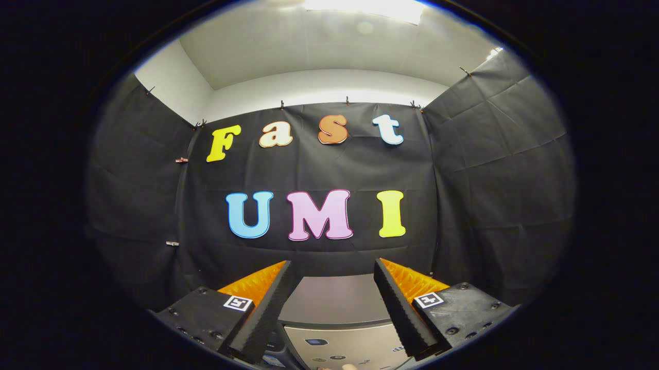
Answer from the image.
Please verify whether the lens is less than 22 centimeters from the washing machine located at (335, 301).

No

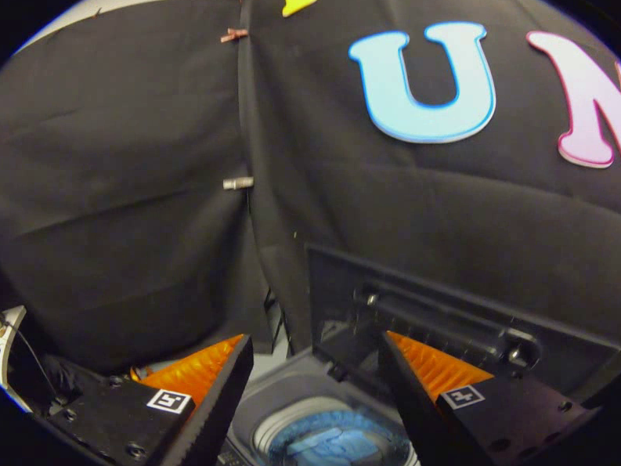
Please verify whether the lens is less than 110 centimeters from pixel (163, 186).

Yes

